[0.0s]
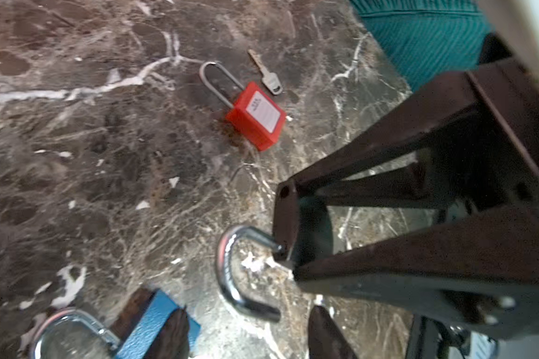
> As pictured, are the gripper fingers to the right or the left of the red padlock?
Left
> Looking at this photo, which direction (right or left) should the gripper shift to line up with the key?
Right
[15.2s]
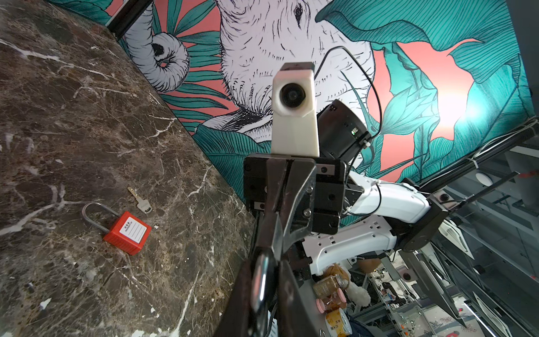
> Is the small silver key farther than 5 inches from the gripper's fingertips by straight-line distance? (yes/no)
Yes
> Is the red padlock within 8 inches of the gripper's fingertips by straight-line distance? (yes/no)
No
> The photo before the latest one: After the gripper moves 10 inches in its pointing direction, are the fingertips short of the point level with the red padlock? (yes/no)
No
